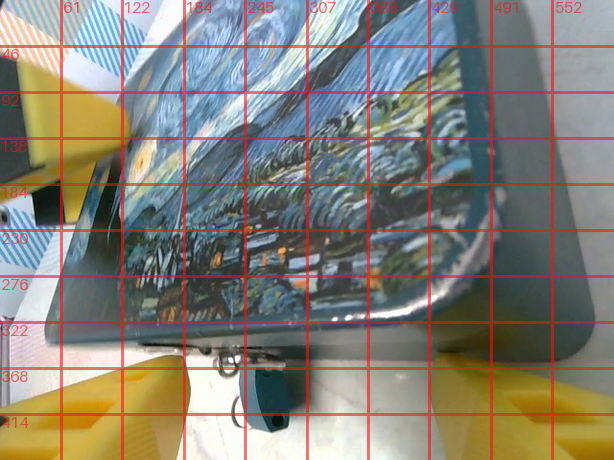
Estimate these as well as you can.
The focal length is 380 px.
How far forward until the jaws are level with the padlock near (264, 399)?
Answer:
2.1cm
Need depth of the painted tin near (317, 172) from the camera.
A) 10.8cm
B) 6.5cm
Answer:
B
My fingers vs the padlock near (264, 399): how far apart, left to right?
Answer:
left: 1.5cm
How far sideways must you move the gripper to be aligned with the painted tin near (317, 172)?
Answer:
right: 0.1cm
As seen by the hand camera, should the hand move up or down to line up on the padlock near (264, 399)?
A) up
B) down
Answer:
B
